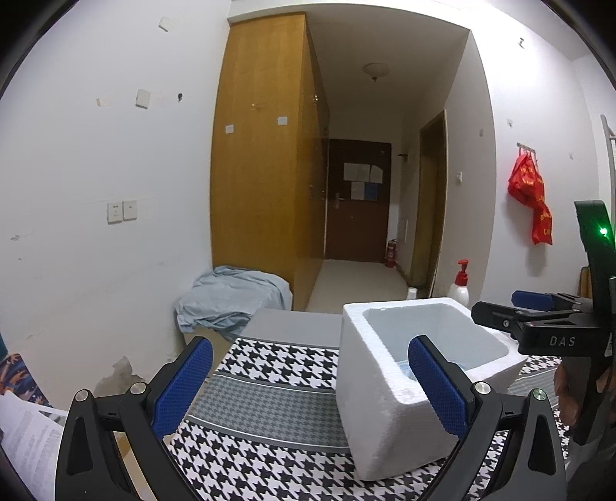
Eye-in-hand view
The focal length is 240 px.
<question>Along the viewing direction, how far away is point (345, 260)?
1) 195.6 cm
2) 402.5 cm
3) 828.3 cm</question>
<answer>2</answer>
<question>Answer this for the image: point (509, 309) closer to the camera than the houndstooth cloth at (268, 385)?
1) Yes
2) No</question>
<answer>1</answer>
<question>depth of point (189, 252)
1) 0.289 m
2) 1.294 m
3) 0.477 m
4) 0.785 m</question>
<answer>2</answer>
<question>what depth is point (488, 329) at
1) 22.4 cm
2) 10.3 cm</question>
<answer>1</answer>
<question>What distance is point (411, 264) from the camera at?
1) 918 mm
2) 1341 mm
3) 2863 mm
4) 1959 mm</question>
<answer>3</answer>
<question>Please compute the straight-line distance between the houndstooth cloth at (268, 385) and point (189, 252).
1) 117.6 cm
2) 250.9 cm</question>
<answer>1</answer>
